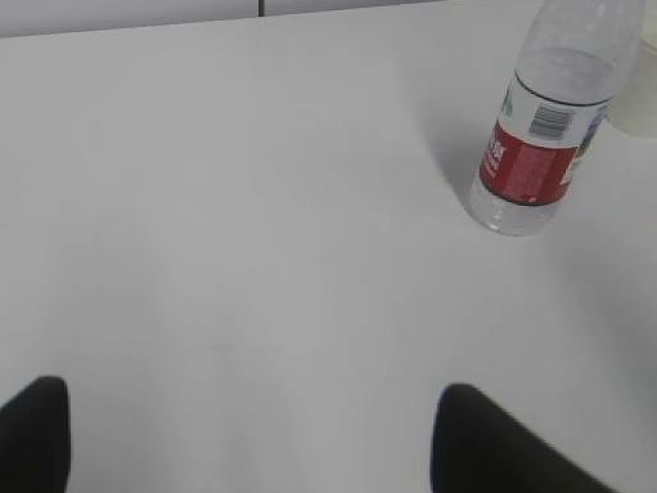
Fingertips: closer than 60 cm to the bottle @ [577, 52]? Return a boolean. true
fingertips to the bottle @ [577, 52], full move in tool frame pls right: 18.6 cm, up: 4.3 cm, forward: 27.9 cm
